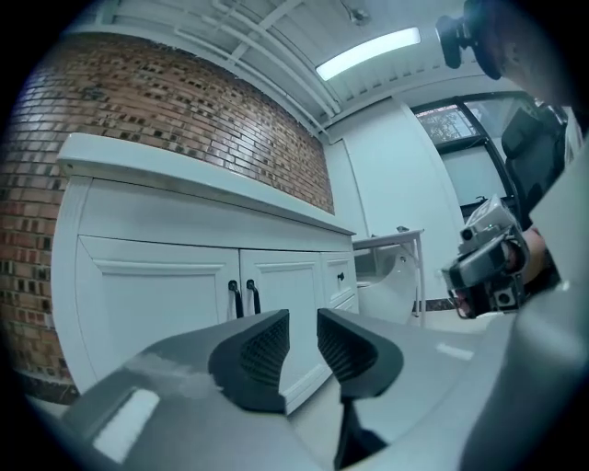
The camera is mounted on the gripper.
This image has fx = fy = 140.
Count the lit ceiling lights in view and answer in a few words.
One lit light
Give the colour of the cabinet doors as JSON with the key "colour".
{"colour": "white"}
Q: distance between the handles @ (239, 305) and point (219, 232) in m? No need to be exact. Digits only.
0.14
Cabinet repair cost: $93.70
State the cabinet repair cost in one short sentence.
The cabinet repair cost is $93.70.
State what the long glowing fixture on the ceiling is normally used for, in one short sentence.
It is used to light up the room.
